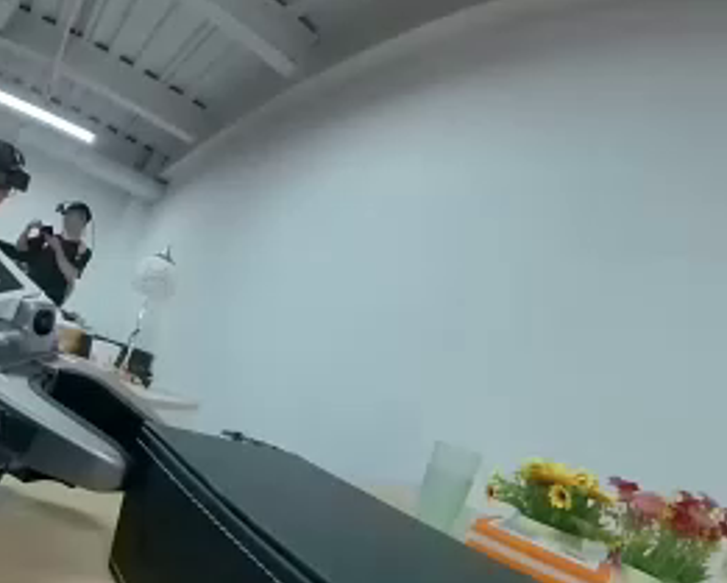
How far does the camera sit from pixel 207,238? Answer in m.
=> 2.845 m.
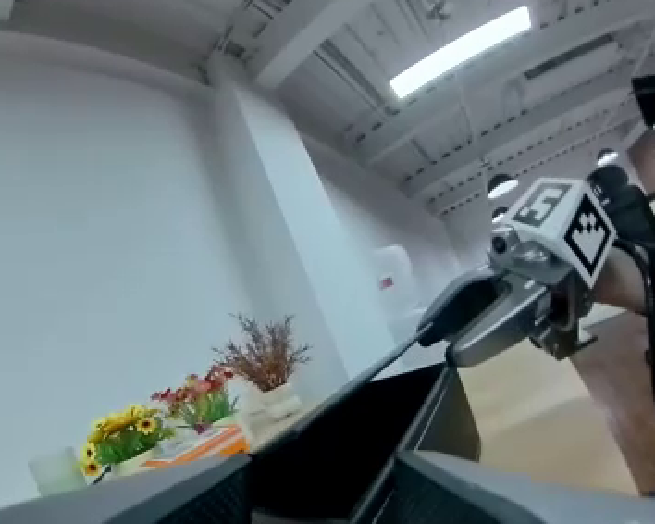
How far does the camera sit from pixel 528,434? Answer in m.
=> 0.189 m.
